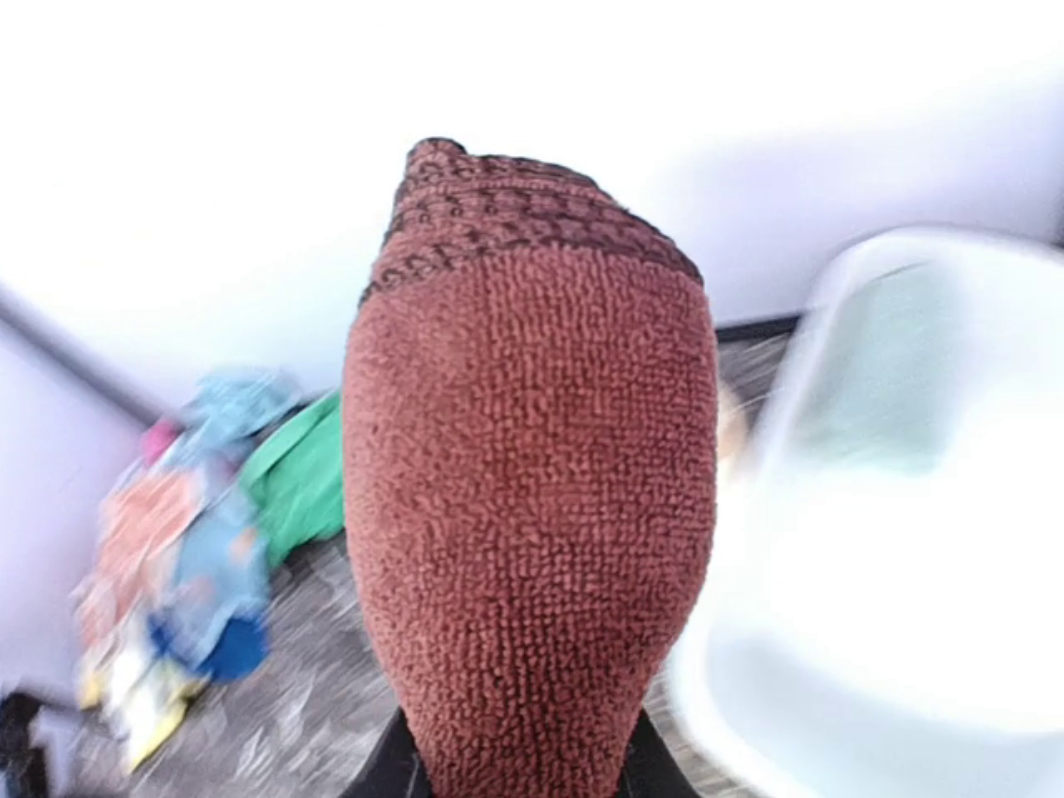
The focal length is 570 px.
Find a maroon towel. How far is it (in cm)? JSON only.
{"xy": [532, 532], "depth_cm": 6.4}
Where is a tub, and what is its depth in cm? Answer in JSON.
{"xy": [881, 501], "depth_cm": 31.6}
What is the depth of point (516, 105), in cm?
31.9
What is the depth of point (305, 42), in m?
0.286
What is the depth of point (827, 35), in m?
0.244
